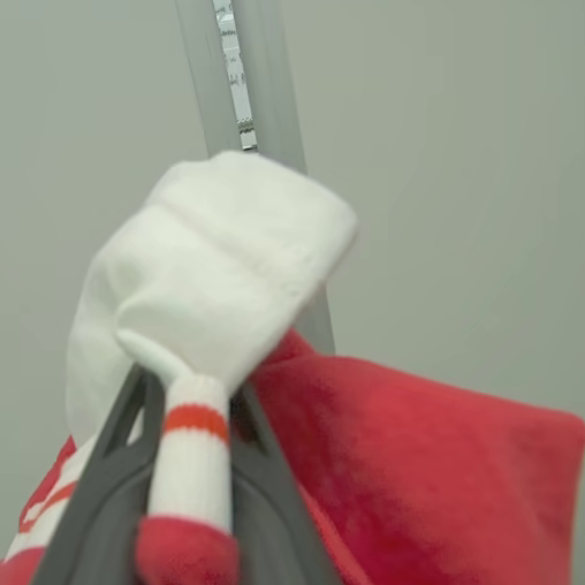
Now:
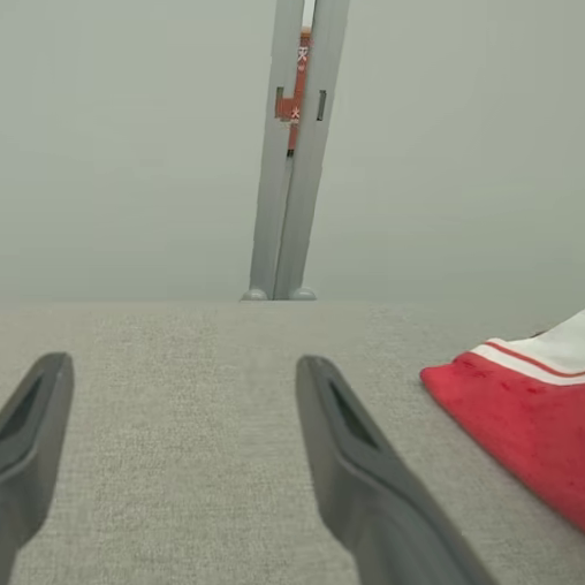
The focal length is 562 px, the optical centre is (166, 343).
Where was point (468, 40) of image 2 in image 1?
[502, 338]
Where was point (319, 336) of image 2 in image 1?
out of view
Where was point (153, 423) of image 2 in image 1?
out of view
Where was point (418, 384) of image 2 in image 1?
out of view
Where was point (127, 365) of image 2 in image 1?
out of view
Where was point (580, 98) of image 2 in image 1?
out of view
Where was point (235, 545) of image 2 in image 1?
out of view
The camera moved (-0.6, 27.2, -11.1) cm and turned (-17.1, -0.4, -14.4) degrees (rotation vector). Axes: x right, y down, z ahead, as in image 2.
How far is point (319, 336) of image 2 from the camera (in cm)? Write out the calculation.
In image 1: out of view, so can't triangulate
Estimated depth: about 40.6 cm
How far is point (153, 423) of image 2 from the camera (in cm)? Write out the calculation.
In image 1: out of view, so can't triangulate
Estimated depth: about 31.3 cm
